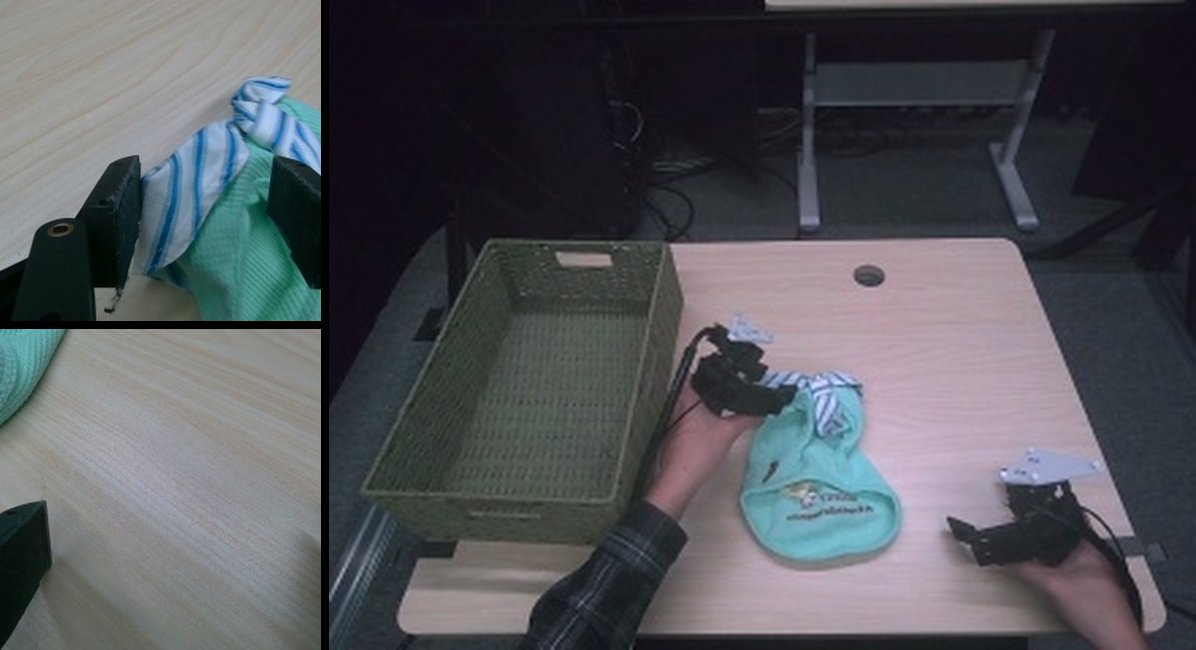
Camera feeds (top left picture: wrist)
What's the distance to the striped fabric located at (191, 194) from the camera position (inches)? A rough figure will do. around 4 inches
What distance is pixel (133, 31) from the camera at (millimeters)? around 233 millimeters
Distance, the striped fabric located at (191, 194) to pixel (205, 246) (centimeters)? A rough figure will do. around 2 centimeters
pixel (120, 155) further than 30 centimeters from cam no
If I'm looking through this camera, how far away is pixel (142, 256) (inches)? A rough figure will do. around 4 inches
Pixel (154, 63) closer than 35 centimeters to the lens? yes
